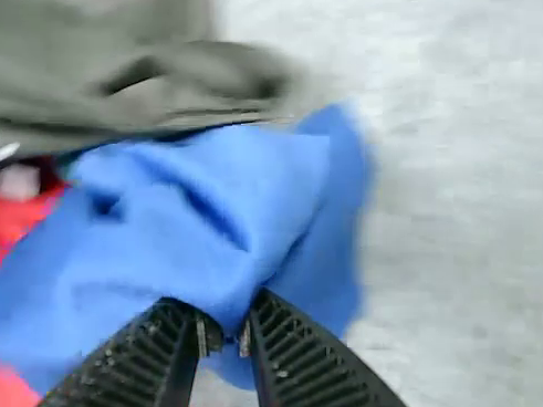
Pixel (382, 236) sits 30 cm from the camera.
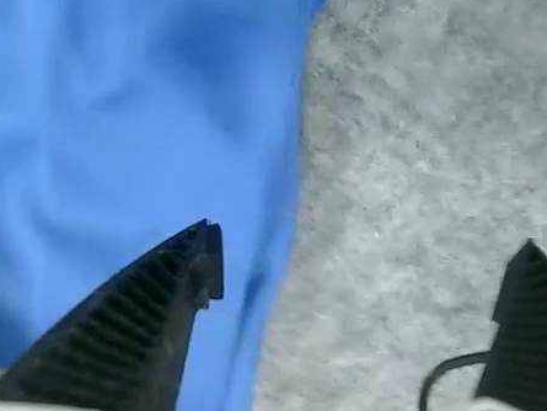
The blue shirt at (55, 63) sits 15 cm from the camera.
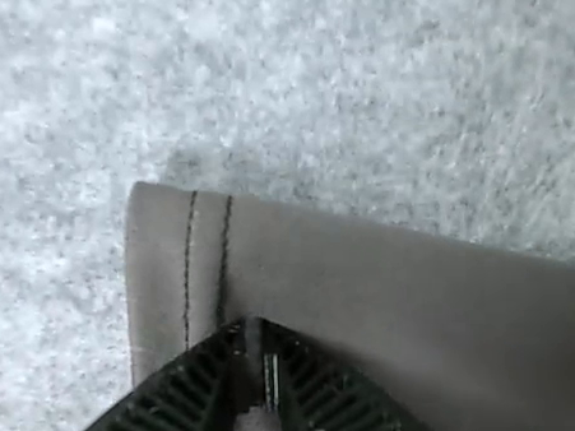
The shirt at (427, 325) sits 12 cm from the camera.
